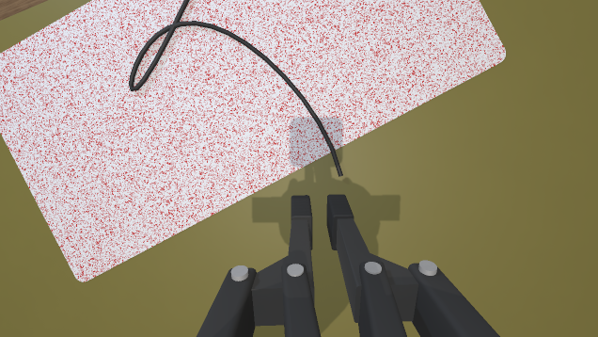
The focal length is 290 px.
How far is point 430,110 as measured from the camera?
1.157ft

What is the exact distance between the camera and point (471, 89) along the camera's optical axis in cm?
35.0

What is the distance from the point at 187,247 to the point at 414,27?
39.0 centimetres

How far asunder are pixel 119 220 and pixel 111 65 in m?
0.20

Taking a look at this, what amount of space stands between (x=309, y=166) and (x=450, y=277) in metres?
0.22

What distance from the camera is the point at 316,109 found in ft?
1.17

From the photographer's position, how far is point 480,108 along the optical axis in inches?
13.78

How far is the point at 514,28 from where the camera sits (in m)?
0.35

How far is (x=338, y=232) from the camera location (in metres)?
0.11

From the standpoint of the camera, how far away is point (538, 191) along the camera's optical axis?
34.8 cm

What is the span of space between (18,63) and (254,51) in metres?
0.31

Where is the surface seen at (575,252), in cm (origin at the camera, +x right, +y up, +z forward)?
(33.2, -10.1, 34.7)

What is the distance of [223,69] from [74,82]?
0.19 m

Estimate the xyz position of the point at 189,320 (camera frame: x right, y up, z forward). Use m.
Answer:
(-0.139, -0.193, 0.369)

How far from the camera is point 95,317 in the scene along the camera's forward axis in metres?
0.38

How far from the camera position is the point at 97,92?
1.212 ft

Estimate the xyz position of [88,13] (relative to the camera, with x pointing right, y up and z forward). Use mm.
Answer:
(-267, 197, 369)

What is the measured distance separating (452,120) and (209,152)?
302 millimetres
